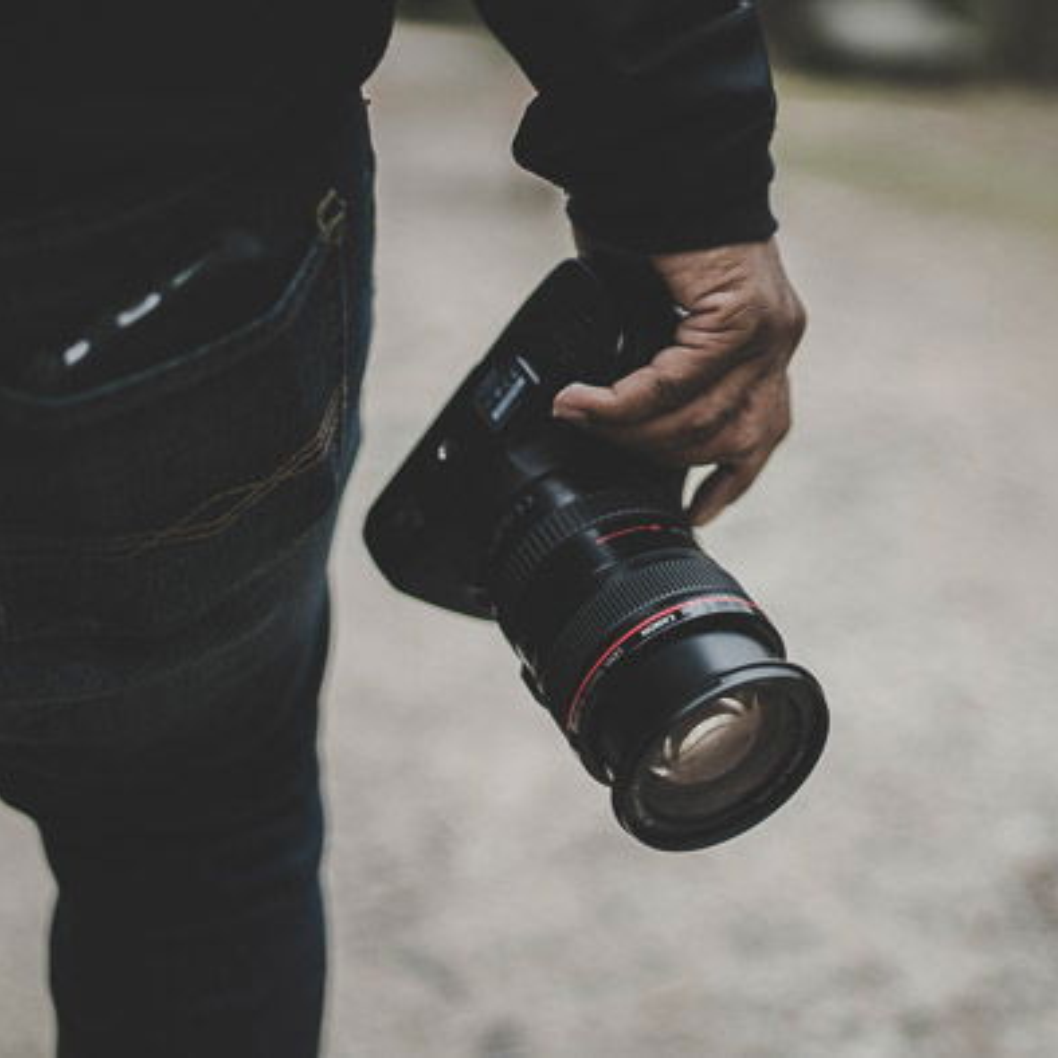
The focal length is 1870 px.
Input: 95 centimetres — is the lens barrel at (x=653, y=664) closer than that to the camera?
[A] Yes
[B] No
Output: [A]
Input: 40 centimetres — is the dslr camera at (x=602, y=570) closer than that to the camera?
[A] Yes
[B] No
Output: [B]
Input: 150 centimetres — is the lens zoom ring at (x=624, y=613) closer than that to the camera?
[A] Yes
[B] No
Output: [A]
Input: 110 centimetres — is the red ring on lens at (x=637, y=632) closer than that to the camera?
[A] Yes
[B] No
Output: [A]
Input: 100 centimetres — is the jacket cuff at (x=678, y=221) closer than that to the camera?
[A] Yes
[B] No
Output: [A]
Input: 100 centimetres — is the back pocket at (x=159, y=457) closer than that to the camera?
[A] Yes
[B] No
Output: [A]
